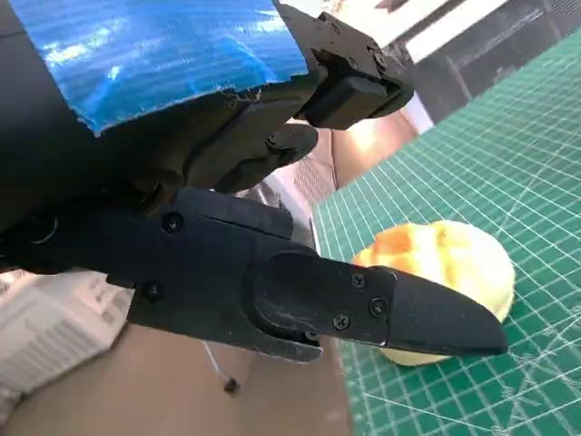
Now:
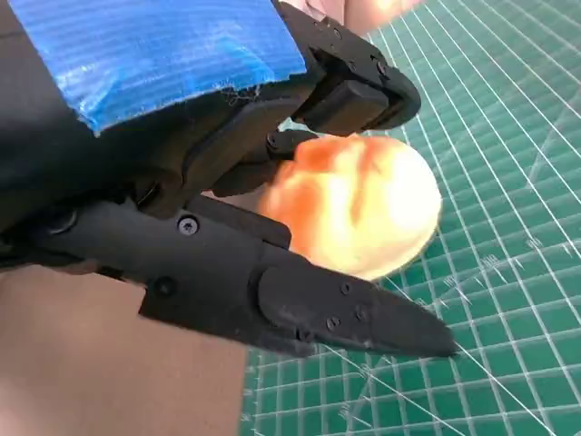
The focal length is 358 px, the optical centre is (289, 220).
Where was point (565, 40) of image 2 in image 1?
[560, 142]
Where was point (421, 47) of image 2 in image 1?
[438, 162]
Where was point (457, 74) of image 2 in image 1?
[481, 176]
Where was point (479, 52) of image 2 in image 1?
[492, 158]
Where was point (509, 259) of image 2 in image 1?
out of view
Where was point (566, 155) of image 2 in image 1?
out of view
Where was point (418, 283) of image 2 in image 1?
[518, 341]
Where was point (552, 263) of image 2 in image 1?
out of view
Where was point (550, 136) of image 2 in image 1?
out of view
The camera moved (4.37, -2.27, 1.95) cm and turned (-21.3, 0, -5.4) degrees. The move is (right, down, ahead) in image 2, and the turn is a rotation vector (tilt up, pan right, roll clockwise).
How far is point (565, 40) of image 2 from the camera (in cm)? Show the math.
Same point in image 1: (560, 142)
Lens distortion: small
Corrected for the turn = (560, 142) rotated by (21.3, 0, 5.4) degrees = (616, 15)
Parallax in x = 616 - 565 = 51 px
Pixels from centre = 616 - 289 = 327 px
Depth = (focal length * move right - pixels from centre * move ahead) / parallax = (358 * 4.37 - 327 * 1.95) / 51 = (1564.46 - 637.65) / 51 = 926.81 / 51 = 18.2 cm
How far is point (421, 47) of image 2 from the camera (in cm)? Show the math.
Same point in image 1: (438, 162)
Lens distortion: small
Corrected for the turn = (438, 162) rotated by (21.3, 0, 5.4) degrees = (471, 27)
Parallax in x = 471 - 421 = 50 px
Pixels from centre = 471 - 289 = 182 px
Depth = (focal length * move right - pixels from centre * move ahead) / parallax = (358 * 4.37 - 182 * 1.95) / 50 = (1564.46 - 354.9) / 50 = 1209.56 / 50 = 24.2 cm
